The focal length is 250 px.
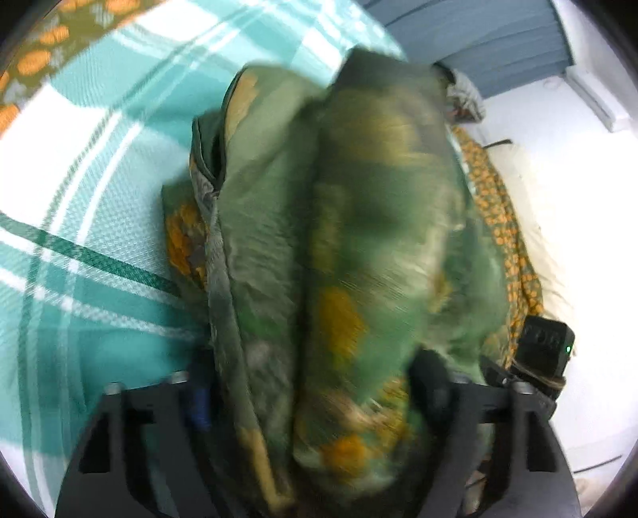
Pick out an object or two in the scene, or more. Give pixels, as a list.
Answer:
- garment (339, 247)

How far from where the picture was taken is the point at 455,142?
1.154 m

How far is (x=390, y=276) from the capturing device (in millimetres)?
61

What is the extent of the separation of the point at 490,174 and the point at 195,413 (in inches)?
66.69

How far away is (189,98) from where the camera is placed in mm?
105

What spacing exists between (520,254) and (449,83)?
172.6 centimetres

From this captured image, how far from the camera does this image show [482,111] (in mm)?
1630

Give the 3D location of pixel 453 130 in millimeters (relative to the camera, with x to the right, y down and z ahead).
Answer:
(912, -893, 1267)

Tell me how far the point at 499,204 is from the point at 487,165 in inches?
17.37

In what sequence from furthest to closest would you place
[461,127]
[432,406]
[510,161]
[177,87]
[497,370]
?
[461,127] > [510,161] > [497,370] > [177,87] > [432,406]

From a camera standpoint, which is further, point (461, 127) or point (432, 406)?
point (461, 127)

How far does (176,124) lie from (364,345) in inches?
5.40

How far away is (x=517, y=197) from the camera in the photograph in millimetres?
1129

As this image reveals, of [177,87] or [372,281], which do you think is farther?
[177,87]

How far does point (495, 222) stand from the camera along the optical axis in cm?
96.1

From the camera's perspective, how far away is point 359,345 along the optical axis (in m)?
0.061

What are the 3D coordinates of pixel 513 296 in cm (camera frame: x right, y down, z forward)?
(92.0, 15.0, 86.7)

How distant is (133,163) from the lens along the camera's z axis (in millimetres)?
84
